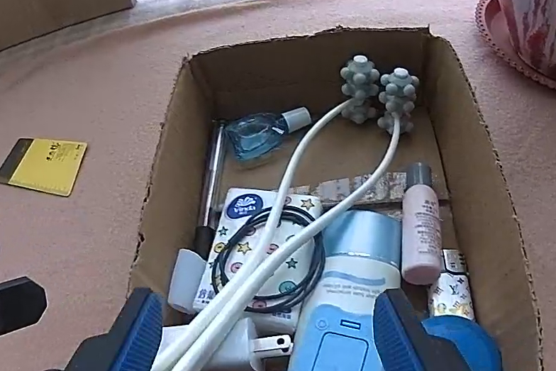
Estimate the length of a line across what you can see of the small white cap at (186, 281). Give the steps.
Actual span ≈ 3.2 cm
Edge pixels: (180, 311), (193, 251)
Span in pixels = √((193 - 180)² + (311 - 251)²) = 61 px
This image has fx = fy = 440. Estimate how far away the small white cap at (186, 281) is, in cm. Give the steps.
Depth = focal length × actual span / span in pixels = 440 × 3.2 / 61 = 23.1 cm
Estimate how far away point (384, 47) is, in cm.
25.6
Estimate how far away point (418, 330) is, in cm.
9.1
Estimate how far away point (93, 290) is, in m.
0.257
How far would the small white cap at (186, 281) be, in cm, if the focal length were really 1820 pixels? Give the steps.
Depth = focal length × actual span / span in pixels = 1820 × 3.2 / 61 = 95.5 cm
